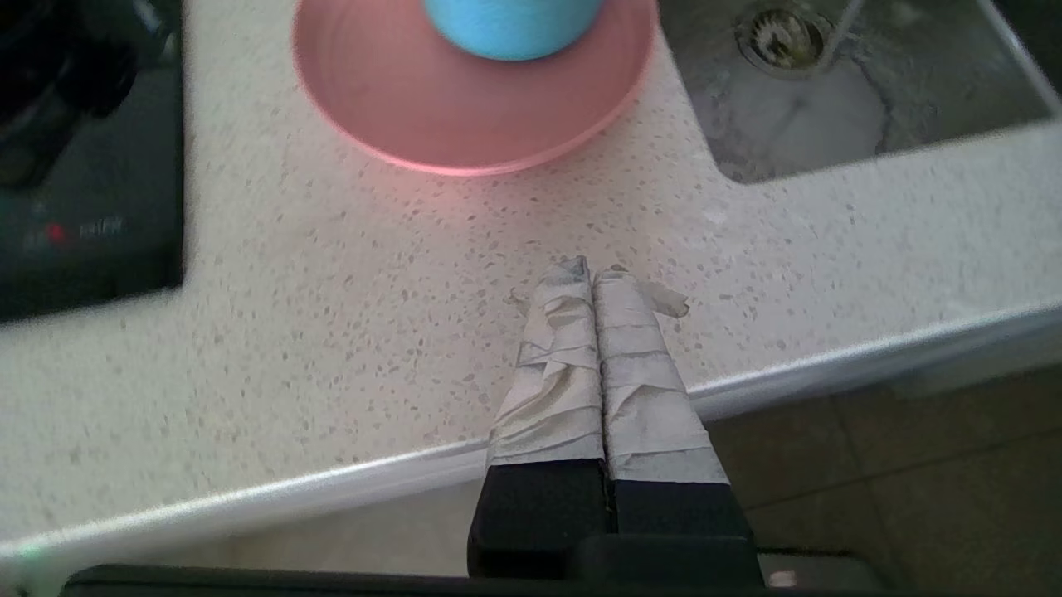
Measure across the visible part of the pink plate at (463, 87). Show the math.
True span: about 16.5 cm
Endpoints: (305, 87), (638, 87)
Apparent span = 638 - 305 = 333 px
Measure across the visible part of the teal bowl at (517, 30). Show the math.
True span: about 8.1 cm
Endpoints: (437, 30), (587, 30)
Apparent span = 587 - 437 = 150 px
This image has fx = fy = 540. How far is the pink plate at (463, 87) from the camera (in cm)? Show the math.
Distance from the camera = focal length * true span / apparent span = 540 * 16.5 / 333 = 26.8 cm
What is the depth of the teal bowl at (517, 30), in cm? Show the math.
Distance from the camera = focal length * true span / apparent span = 540 * 8.1 / 150 = 29.2 cm
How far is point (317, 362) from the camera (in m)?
0.257
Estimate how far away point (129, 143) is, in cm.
29.7
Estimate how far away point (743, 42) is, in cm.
31.9
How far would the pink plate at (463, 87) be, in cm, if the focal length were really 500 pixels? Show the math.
Distance from the camera = focal length * true span / apparent span = 500 * 16.5 / 333 = 24.8 cm
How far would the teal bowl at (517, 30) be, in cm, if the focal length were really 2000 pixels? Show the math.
Distance from the camera = focal length * true span / apparent span = 2000 * 8.1 / 150 = 108.0 cm
